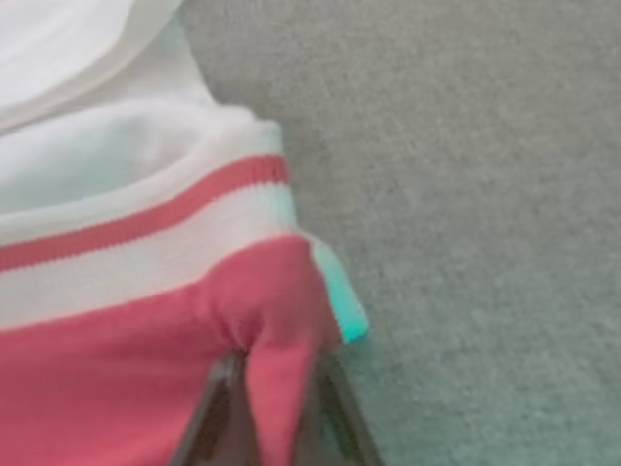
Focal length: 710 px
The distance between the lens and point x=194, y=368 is 96 mm.
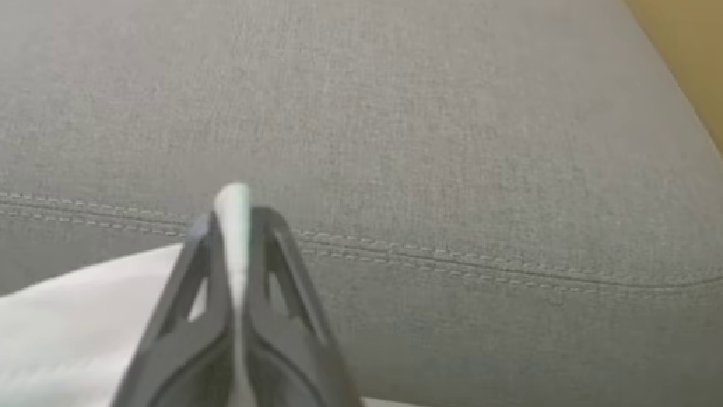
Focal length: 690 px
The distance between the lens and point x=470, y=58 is 418 mm.
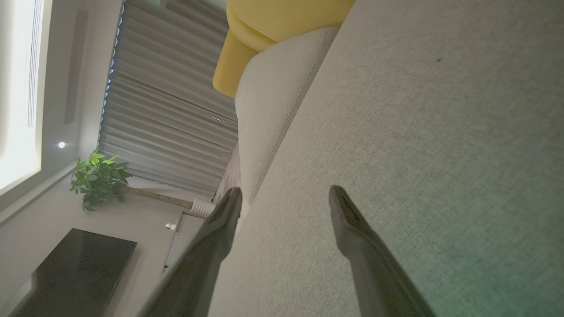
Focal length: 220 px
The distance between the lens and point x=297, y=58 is 580 mm.
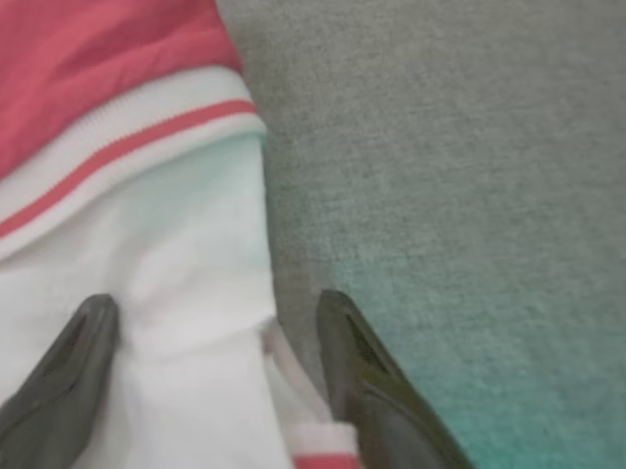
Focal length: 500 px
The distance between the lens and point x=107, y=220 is 99 mm.
